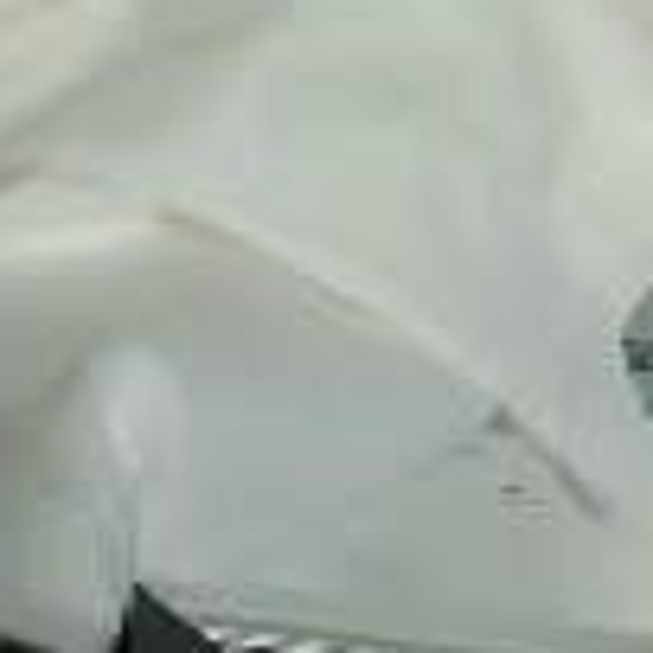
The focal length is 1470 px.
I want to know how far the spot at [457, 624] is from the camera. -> 42.8cm
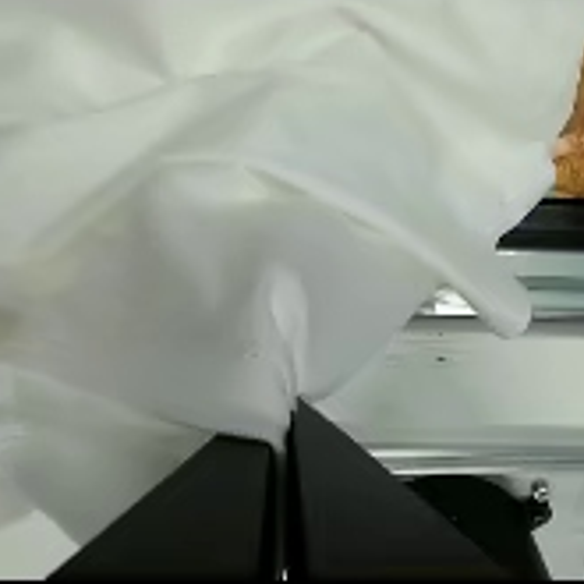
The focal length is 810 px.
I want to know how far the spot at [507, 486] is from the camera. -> 44.3cm
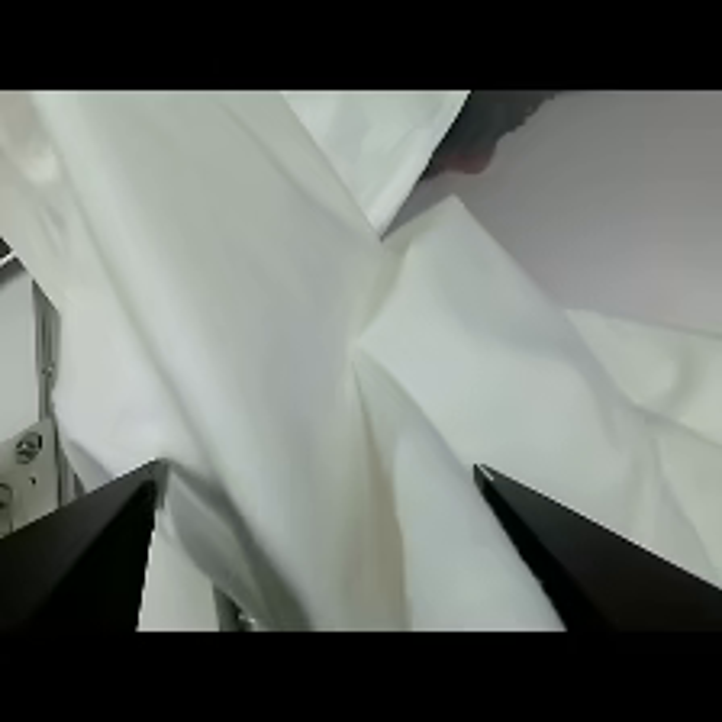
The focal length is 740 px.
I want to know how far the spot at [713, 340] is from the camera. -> 31.5cm
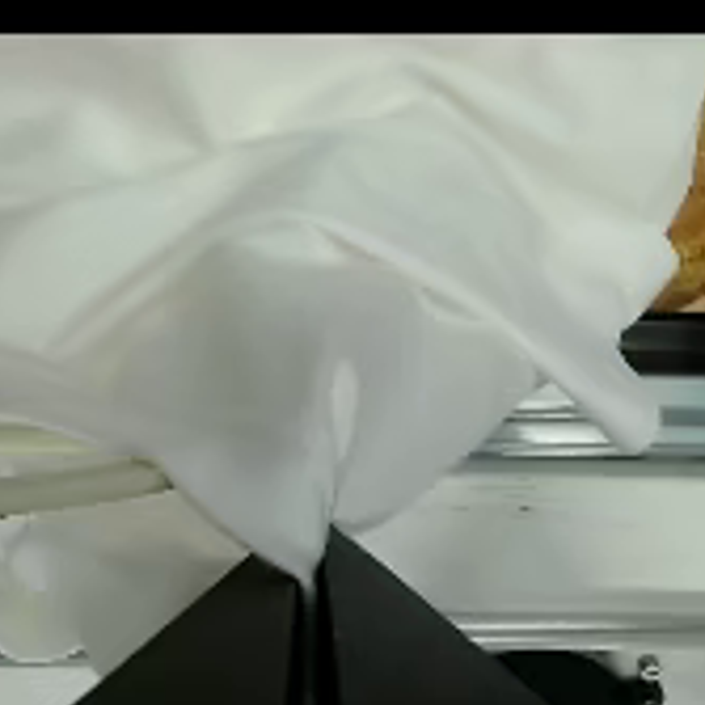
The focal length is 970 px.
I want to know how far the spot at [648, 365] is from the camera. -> 41.5cm
